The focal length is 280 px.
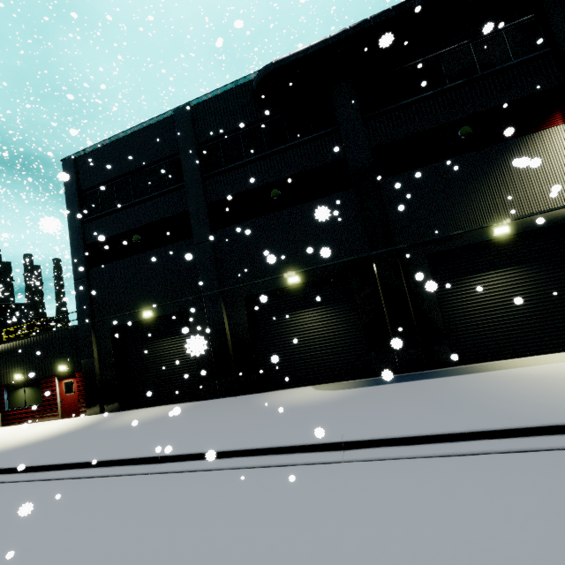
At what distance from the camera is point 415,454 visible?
221 inches

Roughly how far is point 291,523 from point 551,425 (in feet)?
16.9

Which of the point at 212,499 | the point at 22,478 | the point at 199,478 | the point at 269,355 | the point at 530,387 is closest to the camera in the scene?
the point at 212,499

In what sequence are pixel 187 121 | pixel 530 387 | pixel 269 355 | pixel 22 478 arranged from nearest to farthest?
pixel 530 387
pixel 22 478
pixel 269 355
pixel 187 121

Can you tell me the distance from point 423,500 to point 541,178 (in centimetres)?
1184

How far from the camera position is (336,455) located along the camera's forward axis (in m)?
6.21

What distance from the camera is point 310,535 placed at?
4172 mm

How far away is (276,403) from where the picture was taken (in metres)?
10.5

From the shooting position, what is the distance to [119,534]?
5.09 metres

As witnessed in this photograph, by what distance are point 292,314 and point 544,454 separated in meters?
9.09

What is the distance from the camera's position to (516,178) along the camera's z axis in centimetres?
1057

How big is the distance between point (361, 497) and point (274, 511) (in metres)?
1.50

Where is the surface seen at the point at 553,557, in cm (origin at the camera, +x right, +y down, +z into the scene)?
(303, 307, 316)

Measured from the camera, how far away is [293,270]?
1270cm

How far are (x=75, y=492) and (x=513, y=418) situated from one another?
33.9ft

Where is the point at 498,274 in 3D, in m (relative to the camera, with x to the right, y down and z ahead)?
(8.24, -0.32, 10.79)

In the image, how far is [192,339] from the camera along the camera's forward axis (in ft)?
5.90

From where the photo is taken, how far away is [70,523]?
18.8 ft

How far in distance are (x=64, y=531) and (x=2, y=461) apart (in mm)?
7422

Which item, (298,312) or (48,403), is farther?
(48,403)

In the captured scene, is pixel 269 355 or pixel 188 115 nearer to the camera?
pixel 269 355

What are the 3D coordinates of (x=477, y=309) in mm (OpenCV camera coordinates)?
(7510, 1039, 10898)
